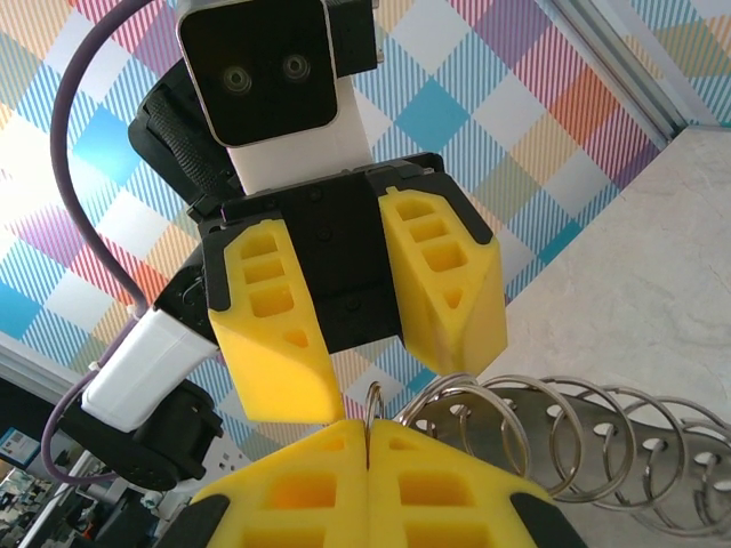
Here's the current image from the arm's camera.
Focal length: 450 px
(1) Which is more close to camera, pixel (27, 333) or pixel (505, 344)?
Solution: Pixel (505, 344) sits closer.
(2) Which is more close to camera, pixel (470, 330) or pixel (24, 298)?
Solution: Pixel (470, 330) sits closer.
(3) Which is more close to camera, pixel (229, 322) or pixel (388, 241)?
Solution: Pixel (229, 322) sits closer.
